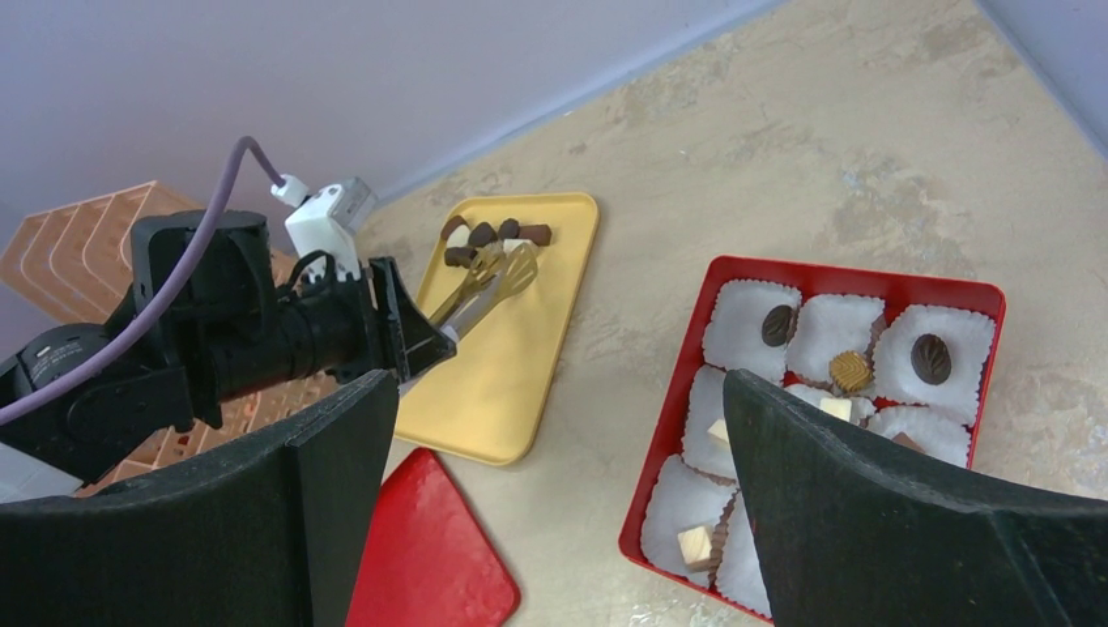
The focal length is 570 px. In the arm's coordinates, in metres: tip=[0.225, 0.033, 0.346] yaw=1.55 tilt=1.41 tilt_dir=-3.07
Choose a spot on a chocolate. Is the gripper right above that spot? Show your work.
Chocolate: pixel (929, 349)
Where the gripper would land: (783, 538)
Gap right in the image ≈ 0.125 m
Gap up in the image ≈ 0.119 m
Image right, in the arm's axes = (cos(yaw), sin(yaw)) = (cos(1.55), sin(1.55)) = (0.021, 1.000)
Image up, in the arm's axes = (-sin(yaw), cos(yaw)) = (-1.000, 0.021)
Move = gap right * image right + gap up * image up = 0.125 * (0.021, 1.000) + 0.119 * (-1.000, 0.021) = (-0.116, 0.127) m
New position = tip + move = (0.225, 0.033) + (-0.116, 0.127) = (0.109, 0.160) m
Distance to move = sqrt((-0.116)^2 + 0.127^2) = 0.172 m
Lined up (within 0.02 m)? 0.172 >= 0.02, so no
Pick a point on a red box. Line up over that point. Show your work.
Red box: pixel (906, 290)
Where the gripper would land: (783, 538)
Gap right in the image ≈ 0.121 m
Gap up in the image ≈ 0.162 m
Image right, in the arm's axes = (cos(yaw), sin(yaw)) = (cos(1.55), sin(1.55)) = (0.021, 1.000)
Image up, in the arm's axes = (-sin(yaw), cos(yaw)) = (-1.000, 0.021)
Move = gap right * image right + gap up * image up = 0.121 * (0.021, 1.000) + 0.162 * (-1.000, 0.021) = (-0.159, 0.124) m
New position = tip + move = (0.225, 0.033) + (-0.159, 0.124) = (0.066, 0.157) m
Distance to move = sqrt((-0.159)^2 + 0.124^2) = 0.202 m
Already lined up (within 0.02 m)? 0.202 >= 0.02, so no
